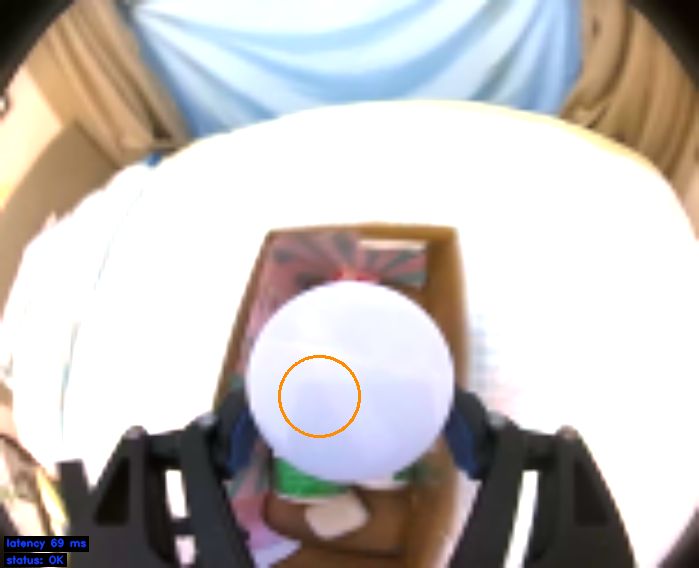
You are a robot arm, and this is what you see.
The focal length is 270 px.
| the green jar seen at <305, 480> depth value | 16.5 centimetres. |
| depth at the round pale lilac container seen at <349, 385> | 7.8 centimetres. |
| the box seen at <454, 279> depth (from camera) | 18.0 centimetres. |
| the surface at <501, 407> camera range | 21.4 centimetres. |
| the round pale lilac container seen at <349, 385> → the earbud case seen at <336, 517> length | 19.9 centimetres. |
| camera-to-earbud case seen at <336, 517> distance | 18.2 centimetres. |
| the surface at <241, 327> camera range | 19.5 centimetres. |
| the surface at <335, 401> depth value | 7.7 centimetres. |
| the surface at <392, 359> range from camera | 8.1 centimetres. |
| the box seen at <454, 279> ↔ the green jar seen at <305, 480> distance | 18.4 centimetres. |
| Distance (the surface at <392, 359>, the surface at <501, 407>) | 20.6 centimetres. |
